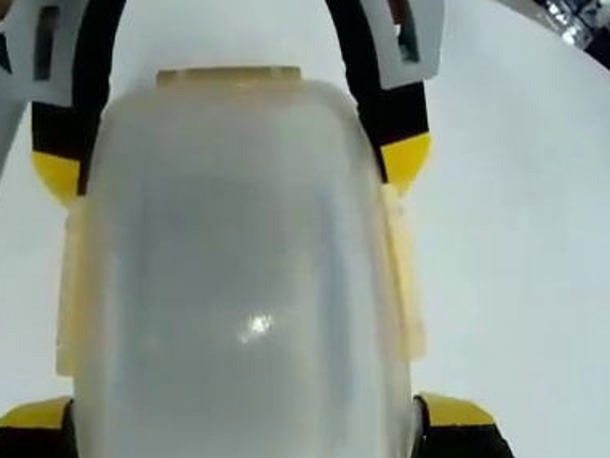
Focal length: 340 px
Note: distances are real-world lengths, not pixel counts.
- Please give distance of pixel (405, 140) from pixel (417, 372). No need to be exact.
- 5 inches
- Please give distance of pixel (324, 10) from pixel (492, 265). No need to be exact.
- 11 inches
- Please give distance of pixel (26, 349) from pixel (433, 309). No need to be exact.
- 9 inches
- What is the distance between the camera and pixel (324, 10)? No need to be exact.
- 11 inches
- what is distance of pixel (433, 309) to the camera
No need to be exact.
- 7 inches
